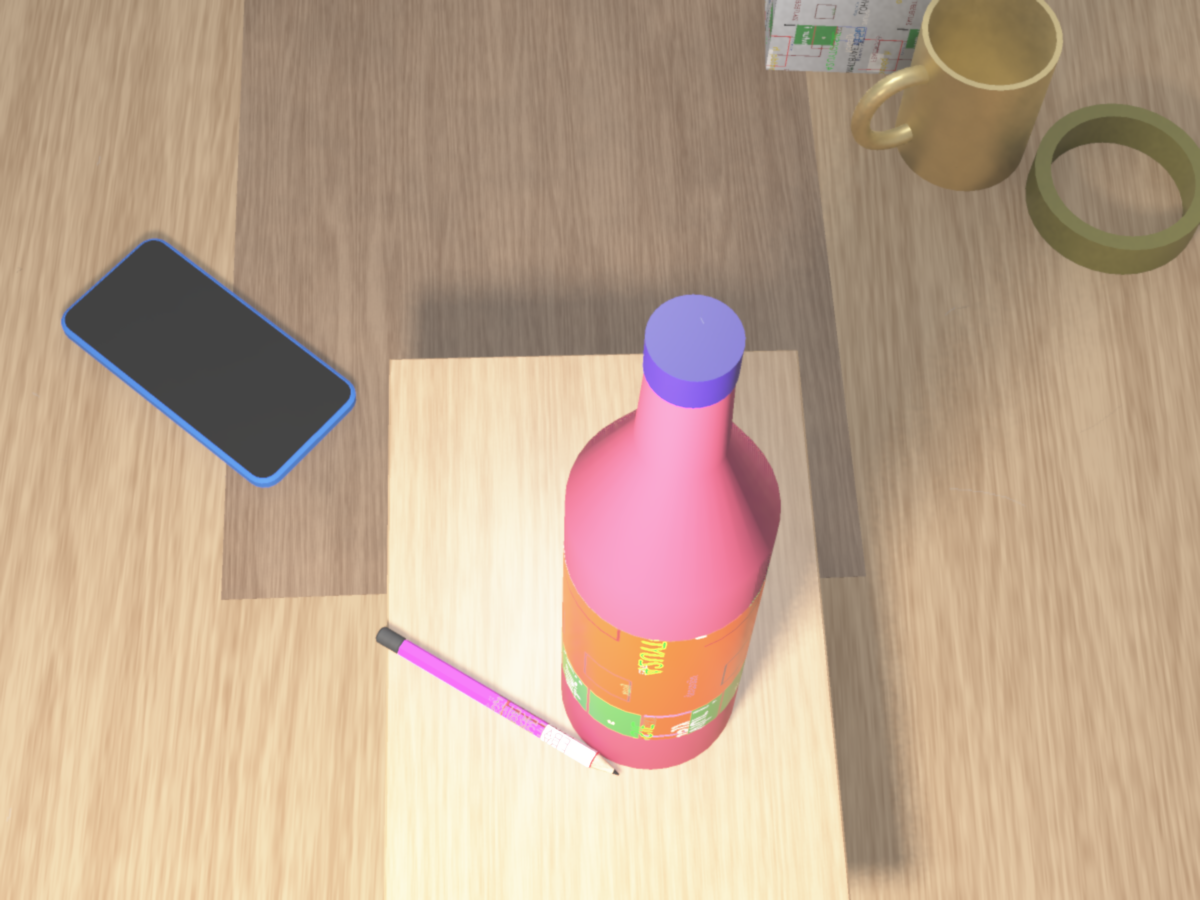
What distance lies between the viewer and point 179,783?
2.963 feet

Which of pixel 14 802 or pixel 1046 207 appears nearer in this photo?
pixel 14 802

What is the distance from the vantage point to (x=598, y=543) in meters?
0.67

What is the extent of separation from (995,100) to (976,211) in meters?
0.08

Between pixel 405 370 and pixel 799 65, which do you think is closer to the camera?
pixel 405 370

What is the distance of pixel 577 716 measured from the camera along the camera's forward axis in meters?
0.83

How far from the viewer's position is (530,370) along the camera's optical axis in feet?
3.04

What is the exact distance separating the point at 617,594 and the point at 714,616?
3.7cm

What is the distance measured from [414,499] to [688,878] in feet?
0.69

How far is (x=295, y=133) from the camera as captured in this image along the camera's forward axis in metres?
1.07

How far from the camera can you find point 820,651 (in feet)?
2.85

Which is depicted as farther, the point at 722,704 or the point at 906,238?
the point at 906,238

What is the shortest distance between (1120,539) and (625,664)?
341mm

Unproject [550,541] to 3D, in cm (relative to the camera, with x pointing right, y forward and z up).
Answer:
(-2.2, 88.9, -4.1)

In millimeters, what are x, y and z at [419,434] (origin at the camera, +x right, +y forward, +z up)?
(-83, 912, 7)

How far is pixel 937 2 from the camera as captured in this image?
100.6 cm

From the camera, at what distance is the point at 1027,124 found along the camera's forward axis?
1.02 meters
